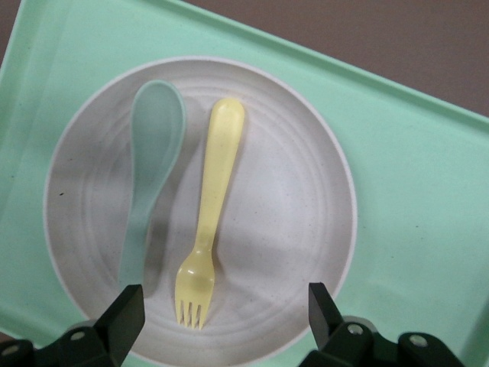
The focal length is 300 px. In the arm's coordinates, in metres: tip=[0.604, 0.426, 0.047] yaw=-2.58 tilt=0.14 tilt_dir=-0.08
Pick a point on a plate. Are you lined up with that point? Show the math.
Plate: pixel (287, 229)
Going straight down, the gripper lands at: (237, 267)
Gap right in the image ≈ 0.035 m
Gap up in the image ≈ 0.026 m
Image right, in the arm's axes = (cos(yaw), sin(yaw)) = (cos(-2.58), sin(-2.58)) = (-0.846, -0.533)
Image up, in the arm's axes = (-sin(yaw), cos(yaw)) = (0.533, -0.846)
Move = gap right * image right + gap up * image up = 0.035 * (-0.846, -0.533) + 0.026 * (0.533, -0.846) = (-0.016, -0.041) m
New position = tip + move = (0.604, 0.426) + (-0.016, -0.041) = (0.588, 0.385) m
Distance to move = sqrt((-0.016)^2 + (-0.041)^2) = 0.044 m
Lined up (within 0.02 m)? 0.044 >= 0.02, so no
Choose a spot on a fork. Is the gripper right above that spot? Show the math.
Fork: pixel (194, 283)
Going straight down, the gripper lands at: (237, 267)
Gap right in the image ≈ -0.027 m
Gap up in the image ≈ -0.008 m
Image right, in the arm's axes = (cos(yaw), sin(yaw)) = (cos(-2.58), sin(-2.58)) = (-0.846, -0.533)
Image up, in the arm's axes = (-sin(yaw), cos(yaw)) = (0.533, -0.846)
Move = gap right * image right + gap up * image up = -0.027 * (-0.846, -0.533) + (-0.008) * (0.533, -0.846) = (0.019, 0.021) m
New position = tip + move = (0.604, 0.426) + (0.019, 0.021) = (0.623, 0.447) m
Distance to move = sqrt(0.019^2 + 0.021^2) = 0.028 m
Lined up (within 0.02 m)? 0.028 >= 0.02, so no
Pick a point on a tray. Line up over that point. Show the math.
Tray: pixel (416, 149)
Going straight down, the gripper lands at: (237, 267)
Gap right in the image ≈ 0.121 m
Gap up in the image ≈ 0.081 m
Image right, in the arm's axes = (cos(yaw), sin(yaw)) = (cos(-2.58), sin(-2.58)) = (-0.846, -0.533)
Image up, in the arm's axes = (-sin(yaw), cos(yaw)) = (0.533, -0.846)
Move = gap right * image right + gap up * image up = 0.121 * (-0.846, -0.533) + 0.081 * (0.533, -0.846) = (-0.059, -0.133) m
New position = tip + move = (0.604, 0.426) + (-0.059, -0.133) = (0.545, 0.293) m
Distance to move = sqrt((-0.059)^2 + (-0.133)^2) = 0.145 m
Lined up before moving (within 0.02 m)? 0.145 >= 0.02, so no
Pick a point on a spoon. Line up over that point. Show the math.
Spoon: pixel (158, 122)
Going straight down, the gripper lands at: (237, 267)
Gap right in the image ≈ -0.046 m
Gap up in the image ≈ 0.098 m
Image right, in the arm's axes = (cos(yaw), sin(yaw)) = (cos(-2.58), sin(-2.58)) = (-0.846, -0.533)
Image up, in the arm's axes = (-sin(yaw), cos(yaw)) = (0.533, -0.846)
Move = gap right * image right + gap up * image up = -0.046 * (-0.846, -0.533) + 0.098 * (0.533, -0.846) = (0.091, -0.058) m
New position = tip + move = (0.604, 0.426) + (0.091, -0.058) = (0.695, 0.368) m
Distance to move = sqrt(0.091^2 + (-0.058)^2) = 0.108 m
Lined up before moving (within 0.02 m)? 0.108 >= 0.02, so no
